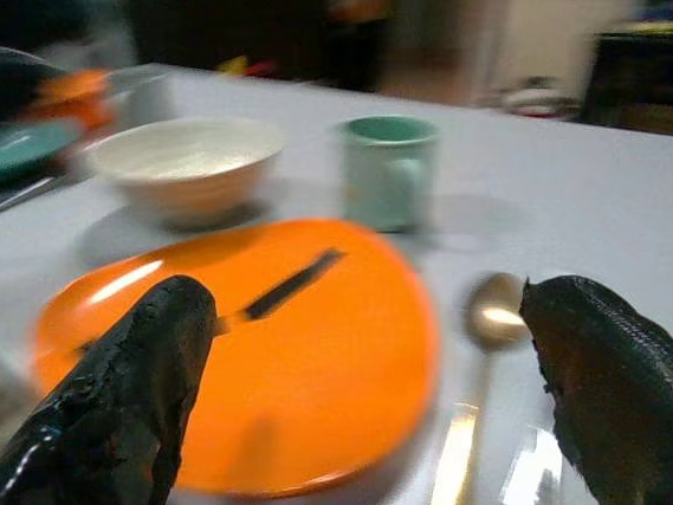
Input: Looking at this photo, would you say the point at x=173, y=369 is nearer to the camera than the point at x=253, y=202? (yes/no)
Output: yes
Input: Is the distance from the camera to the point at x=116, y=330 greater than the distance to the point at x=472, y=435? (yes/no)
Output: no
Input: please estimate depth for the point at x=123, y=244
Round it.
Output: 37 centimeters
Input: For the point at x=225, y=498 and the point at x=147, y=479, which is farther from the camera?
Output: the point at x=225, y=498
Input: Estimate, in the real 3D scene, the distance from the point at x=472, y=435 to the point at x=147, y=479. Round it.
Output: 18 centimeters
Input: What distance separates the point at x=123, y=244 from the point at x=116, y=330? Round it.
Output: 33 centimeters
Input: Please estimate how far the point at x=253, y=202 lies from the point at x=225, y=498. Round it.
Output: 28 centimeters
